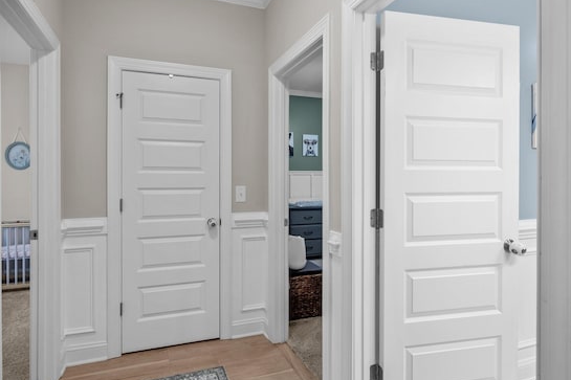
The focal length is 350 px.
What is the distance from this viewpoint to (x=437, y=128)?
168cm

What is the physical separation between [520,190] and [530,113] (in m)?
0.47

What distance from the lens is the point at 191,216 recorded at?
2.60 meters

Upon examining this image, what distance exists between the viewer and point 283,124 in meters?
2.64

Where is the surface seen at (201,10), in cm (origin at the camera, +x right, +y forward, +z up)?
(-64, 259, 137)

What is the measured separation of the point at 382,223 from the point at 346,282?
33cm

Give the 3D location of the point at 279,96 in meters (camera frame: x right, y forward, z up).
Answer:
(-0.05, 2.61, 0.71)

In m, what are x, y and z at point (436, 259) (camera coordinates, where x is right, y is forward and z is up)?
(0.72, 1.70, -0.33)

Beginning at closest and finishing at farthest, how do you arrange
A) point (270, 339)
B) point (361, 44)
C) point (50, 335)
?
point (361, 44)
point (50, 335)
point (270, 339)

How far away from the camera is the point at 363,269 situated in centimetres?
164

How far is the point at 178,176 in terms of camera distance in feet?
8.34

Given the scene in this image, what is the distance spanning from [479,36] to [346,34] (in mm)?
666

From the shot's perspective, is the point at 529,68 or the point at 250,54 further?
the point at 250,54

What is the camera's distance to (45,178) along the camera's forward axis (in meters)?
2.00

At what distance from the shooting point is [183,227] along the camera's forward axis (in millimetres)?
2575

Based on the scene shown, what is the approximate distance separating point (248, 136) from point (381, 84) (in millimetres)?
1383

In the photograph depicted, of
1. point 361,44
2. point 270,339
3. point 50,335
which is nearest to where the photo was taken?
point 361,44

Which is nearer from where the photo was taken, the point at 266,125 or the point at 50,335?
the point at 50,335

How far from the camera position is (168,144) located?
8.22ft

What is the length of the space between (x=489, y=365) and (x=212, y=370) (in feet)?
5.21

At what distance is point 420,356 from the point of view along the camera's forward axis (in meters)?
1.70

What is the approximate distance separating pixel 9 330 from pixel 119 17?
2616 mm

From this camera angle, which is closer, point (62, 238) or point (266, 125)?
point (62, 238)
